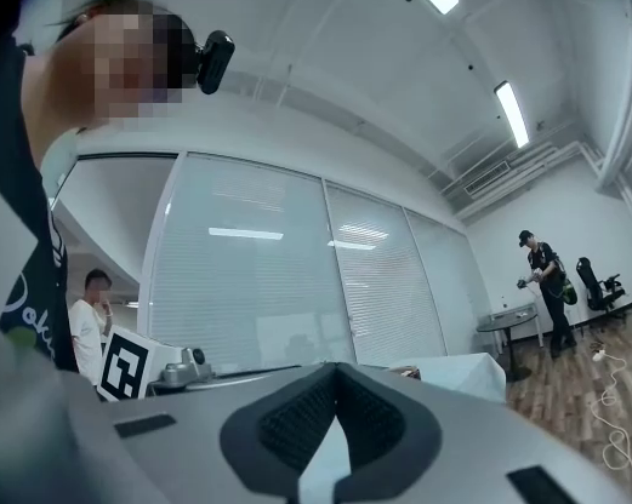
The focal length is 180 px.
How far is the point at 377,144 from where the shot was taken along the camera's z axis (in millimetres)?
2598

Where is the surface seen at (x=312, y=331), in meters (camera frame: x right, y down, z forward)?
(-0.027, 0.448, 0.976)

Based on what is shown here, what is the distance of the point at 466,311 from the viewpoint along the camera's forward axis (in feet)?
6.12

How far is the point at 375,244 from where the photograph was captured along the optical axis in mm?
1557

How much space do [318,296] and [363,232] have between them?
0.75 m

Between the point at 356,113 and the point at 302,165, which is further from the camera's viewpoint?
the point at 356,113

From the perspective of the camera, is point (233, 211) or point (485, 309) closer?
point (233, 211)

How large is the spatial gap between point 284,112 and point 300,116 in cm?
20.0

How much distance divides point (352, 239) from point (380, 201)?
77.4 centimetres

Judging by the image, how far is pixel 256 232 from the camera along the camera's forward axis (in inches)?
43.81

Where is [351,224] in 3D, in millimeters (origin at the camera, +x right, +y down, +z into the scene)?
(293, -234, 1526)

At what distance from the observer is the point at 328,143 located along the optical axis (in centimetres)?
198.5

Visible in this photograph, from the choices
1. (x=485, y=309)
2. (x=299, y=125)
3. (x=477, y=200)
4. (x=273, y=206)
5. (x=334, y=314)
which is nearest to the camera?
(x=334, y=314)

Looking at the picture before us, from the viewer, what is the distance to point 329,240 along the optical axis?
1341 mm

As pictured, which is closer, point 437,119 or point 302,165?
point 302,165

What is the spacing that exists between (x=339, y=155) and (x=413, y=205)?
117.3cm

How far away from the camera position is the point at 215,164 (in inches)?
47.36

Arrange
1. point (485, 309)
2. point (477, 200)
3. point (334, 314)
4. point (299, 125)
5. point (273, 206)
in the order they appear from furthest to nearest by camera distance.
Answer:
1. point (477, 200)
2. point (485, 309)
3. point (299, 125)
4. point (273, 206)
5. point (334, 314)

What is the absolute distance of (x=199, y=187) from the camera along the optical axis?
3.510ft

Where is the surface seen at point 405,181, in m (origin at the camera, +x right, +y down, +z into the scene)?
(1.328, -1.109, 2.523)

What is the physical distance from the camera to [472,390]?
46.5 cm

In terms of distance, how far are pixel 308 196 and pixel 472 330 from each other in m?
2.59

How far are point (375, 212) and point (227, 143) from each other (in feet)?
4.78
